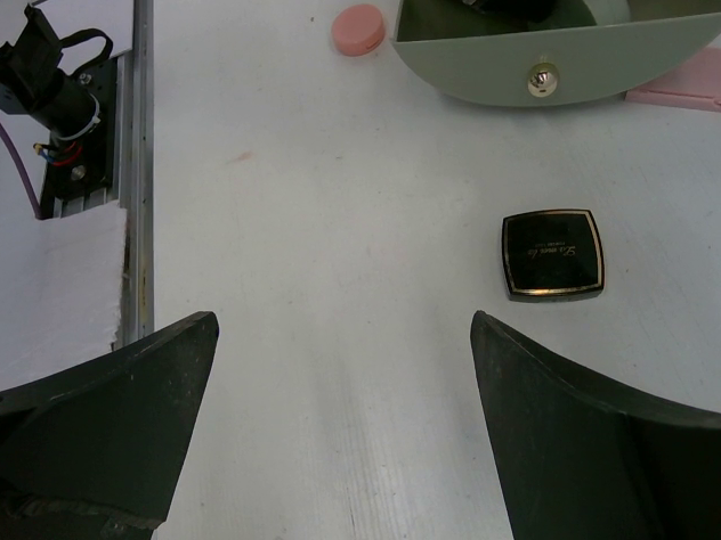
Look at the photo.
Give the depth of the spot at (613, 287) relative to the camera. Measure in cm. 31.4 cm
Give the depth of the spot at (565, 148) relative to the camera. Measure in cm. 36.4 cm
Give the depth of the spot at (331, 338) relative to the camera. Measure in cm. 35.7 cm
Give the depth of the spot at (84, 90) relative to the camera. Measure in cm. 51.8 cm
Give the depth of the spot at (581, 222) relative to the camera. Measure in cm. 31.9 cm
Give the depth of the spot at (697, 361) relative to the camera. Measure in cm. 28.3 cm
